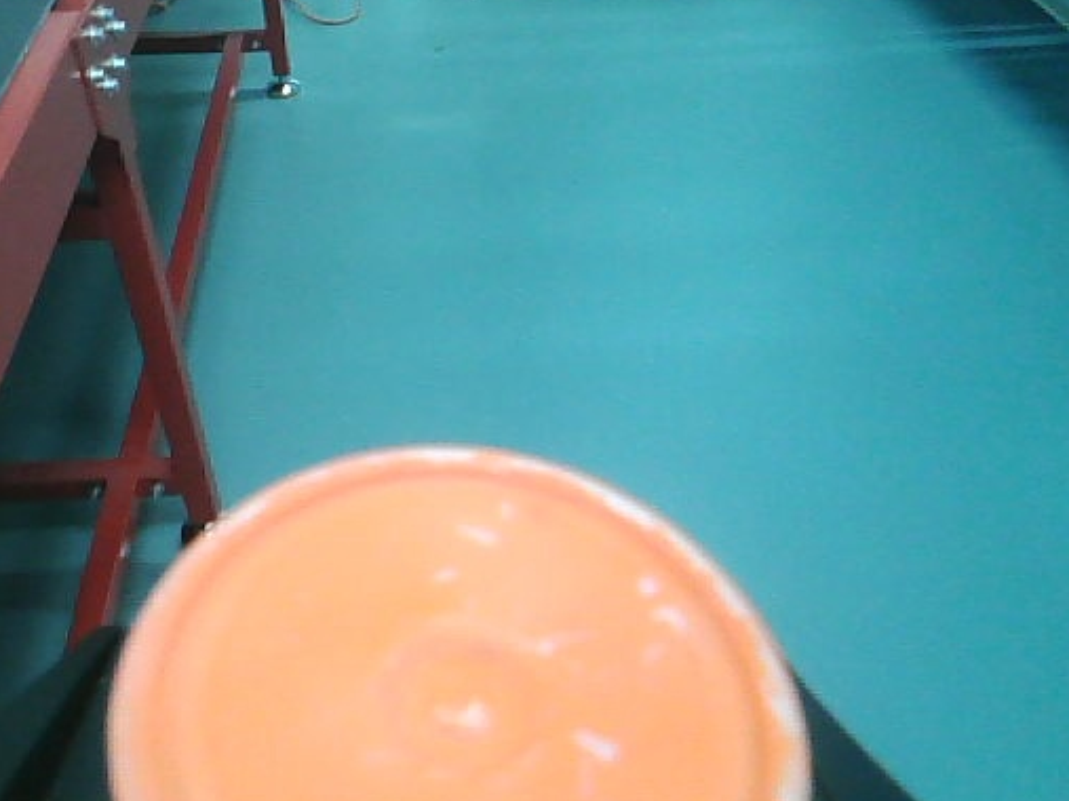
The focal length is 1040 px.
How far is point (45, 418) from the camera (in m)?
1.773
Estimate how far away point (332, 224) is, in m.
2.146
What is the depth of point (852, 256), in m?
1.861
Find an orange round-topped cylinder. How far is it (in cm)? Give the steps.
Pixel: (445, 698)
Opposite edges: (114, 696), (793, 696)
Apparent size = 793 - 114 = 679 px
Actual size ≈ 6.0 cm
Depth = focal length × actual size / apparent size = 1040 × 6.0 / 679 = 9.2 cm
